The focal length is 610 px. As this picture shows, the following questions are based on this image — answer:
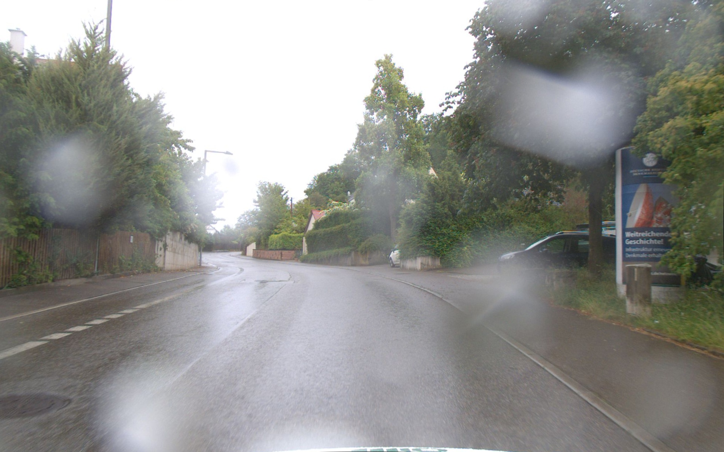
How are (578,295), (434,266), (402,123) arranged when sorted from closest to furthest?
(578,295) → (434,266) → (402,123)

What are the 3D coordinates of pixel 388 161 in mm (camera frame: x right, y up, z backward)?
(1528, 4429, -46031)

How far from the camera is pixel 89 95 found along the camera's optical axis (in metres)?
14.0

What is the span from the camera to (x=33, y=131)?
13.3 meters

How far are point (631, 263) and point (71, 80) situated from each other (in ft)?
40.4

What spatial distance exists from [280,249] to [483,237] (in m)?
51.5

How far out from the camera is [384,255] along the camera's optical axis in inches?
1793

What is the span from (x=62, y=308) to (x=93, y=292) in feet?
8.27

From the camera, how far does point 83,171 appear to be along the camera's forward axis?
13.2 metres

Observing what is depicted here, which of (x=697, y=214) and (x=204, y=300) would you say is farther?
(x=204, y=300)

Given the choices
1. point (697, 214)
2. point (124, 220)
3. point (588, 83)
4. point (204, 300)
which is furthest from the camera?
point (124, 220)

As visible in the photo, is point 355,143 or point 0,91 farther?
point 355,143

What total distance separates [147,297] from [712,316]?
417 inches

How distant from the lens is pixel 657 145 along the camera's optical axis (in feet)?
28.0

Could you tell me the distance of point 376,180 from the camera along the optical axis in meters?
47.2

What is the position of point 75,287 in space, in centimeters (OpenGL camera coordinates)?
(-699, -148, -1457)

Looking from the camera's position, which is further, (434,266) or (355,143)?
(355,143)

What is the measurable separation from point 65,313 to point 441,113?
36.8 feet

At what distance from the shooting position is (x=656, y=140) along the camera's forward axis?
28.2 ft

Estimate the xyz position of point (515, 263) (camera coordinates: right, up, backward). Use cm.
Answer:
(444, -118, -1835)

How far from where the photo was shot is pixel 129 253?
19.6m

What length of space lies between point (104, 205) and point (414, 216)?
18.0 metres

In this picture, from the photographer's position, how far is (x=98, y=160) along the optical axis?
1378cm
